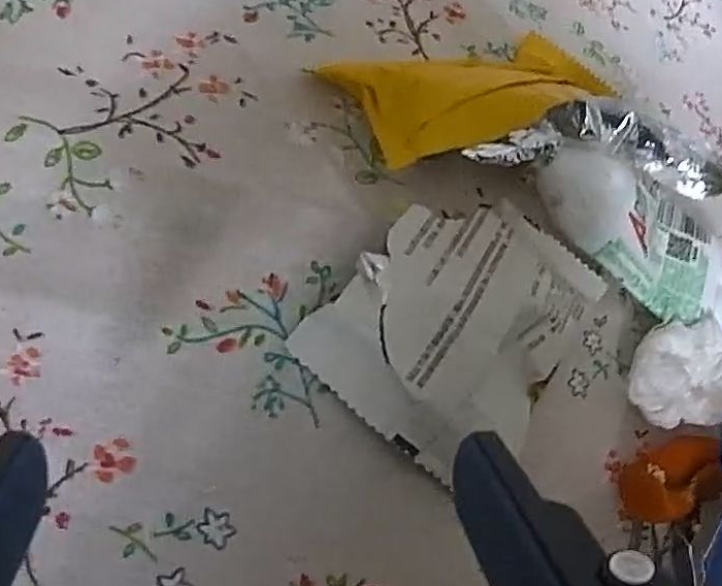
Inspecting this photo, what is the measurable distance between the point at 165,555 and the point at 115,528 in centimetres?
1.4

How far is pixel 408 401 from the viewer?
0.559ft

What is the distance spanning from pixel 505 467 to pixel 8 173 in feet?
0.47

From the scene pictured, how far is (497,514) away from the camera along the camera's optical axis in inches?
3.81

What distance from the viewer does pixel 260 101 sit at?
0.640 feet

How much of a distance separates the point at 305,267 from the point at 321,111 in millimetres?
57

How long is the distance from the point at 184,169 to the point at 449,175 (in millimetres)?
90

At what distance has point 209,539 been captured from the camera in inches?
5.56

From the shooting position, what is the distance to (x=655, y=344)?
0.20 meters

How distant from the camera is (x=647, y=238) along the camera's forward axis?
0.703 ft

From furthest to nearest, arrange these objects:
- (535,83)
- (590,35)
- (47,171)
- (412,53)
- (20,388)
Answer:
(590,35) > (412,53) > (535,83) > (47,171) > (20,388)

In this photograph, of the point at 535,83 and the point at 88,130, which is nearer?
the point at 88,130

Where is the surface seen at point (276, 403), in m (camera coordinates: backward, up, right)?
(-0.161, -0.029, -0.021)

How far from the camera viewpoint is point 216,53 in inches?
7.70

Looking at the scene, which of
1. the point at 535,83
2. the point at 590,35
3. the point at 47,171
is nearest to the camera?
the point at 47,171

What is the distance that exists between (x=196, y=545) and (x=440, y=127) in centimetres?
13.5

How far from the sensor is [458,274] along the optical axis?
0.591 ft

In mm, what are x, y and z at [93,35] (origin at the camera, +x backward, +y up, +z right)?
(-180, 84, -84)

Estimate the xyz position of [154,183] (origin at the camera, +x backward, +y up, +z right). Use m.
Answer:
(-0.168, 0.031, -0.057)

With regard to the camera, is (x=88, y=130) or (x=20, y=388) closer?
(x=20, y=388)

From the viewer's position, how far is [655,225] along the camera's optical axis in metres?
0.22

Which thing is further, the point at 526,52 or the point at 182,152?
the point at 526,52

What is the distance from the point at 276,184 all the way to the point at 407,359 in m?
0.07
